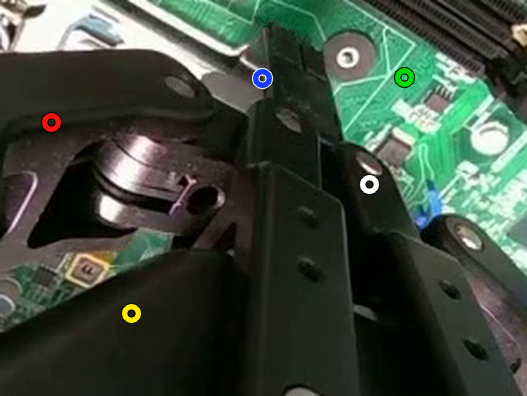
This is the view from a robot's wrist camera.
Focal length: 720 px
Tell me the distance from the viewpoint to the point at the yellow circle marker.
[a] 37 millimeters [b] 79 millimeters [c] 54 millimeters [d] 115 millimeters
[b] 79 millimeters
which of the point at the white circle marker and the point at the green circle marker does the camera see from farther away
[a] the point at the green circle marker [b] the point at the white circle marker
[a] the point at the green circle marker
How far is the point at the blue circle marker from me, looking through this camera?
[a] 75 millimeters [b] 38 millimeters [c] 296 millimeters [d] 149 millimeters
[d] 149 millimeters
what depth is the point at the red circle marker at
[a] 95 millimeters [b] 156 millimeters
[a] 95 millimeters
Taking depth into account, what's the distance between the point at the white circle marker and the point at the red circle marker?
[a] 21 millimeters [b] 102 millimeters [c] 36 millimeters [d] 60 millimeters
[d] 60 millimeters
